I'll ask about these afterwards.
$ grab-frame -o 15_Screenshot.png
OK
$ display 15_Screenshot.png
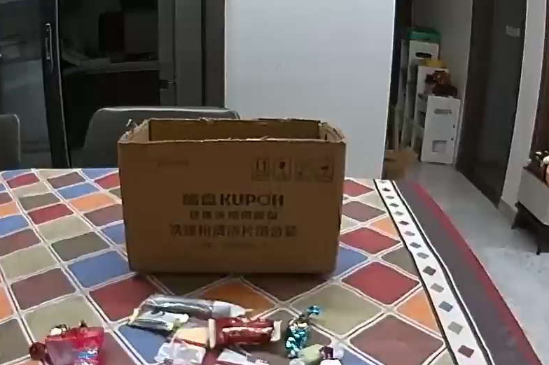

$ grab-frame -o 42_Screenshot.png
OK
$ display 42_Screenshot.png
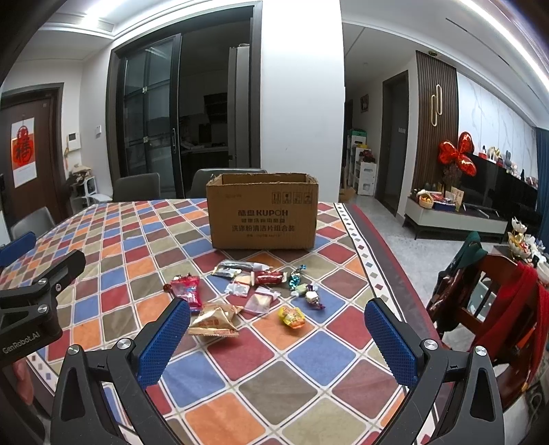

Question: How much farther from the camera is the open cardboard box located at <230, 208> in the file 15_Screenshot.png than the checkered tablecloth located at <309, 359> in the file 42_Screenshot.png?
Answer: 0.203m

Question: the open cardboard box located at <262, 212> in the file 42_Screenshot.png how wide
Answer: about 0.229m

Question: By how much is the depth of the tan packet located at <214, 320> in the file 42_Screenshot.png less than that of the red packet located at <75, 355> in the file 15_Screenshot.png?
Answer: 0.070m

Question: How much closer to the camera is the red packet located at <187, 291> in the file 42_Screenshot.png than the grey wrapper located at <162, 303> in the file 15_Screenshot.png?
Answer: 0.089m

